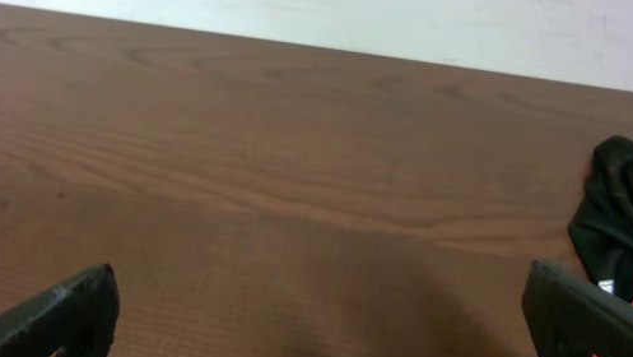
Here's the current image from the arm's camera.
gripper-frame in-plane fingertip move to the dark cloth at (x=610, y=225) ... right by 9.6 in; down by 5.2 in
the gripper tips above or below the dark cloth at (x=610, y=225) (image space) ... below
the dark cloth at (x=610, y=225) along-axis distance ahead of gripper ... 8.4 in
